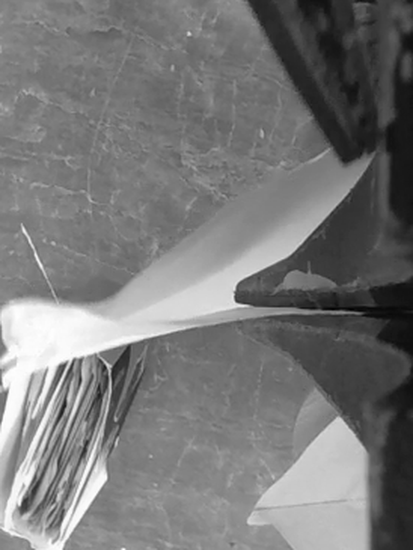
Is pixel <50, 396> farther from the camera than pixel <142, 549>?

nope

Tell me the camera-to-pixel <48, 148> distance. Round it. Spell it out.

forty-six centimetres

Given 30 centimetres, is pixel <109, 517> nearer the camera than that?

nope

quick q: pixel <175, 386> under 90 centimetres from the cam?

yep

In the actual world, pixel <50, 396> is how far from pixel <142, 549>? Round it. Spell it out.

twenty-three centimetres

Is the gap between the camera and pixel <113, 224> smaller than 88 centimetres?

yep

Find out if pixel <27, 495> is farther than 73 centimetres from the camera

nope

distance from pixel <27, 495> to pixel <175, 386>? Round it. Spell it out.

fourteen centimetres

